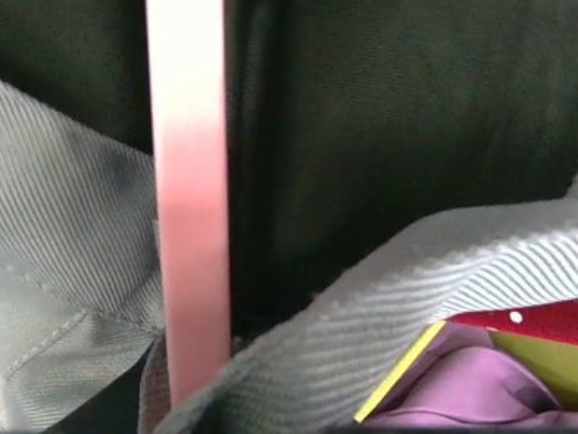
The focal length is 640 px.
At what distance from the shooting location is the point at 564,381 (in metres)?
0.545

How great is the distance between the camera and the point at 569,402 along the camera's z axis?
0.554 metres

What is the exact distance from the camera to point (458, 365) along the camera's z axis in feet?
1.656

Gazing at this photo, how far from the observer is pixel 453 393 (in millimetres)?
495

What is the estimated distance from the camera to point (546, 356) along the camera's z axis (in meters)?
0.542

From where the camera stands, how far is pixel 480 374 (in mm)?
512

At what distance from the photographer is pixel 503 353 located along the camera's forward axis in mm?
535
